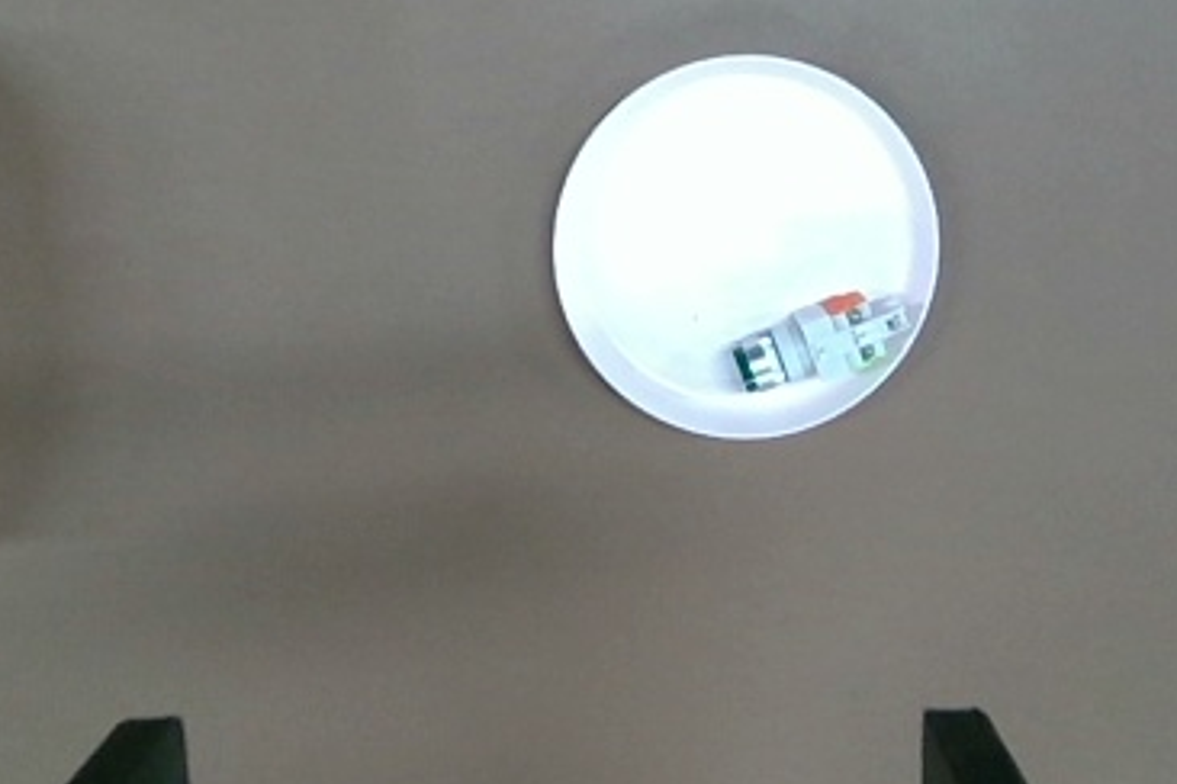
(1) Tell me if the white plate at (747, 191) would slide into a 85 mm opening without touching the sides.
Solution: No
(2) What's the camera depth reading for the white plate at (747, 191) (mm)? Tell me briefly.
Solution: 608 mm from the camera.
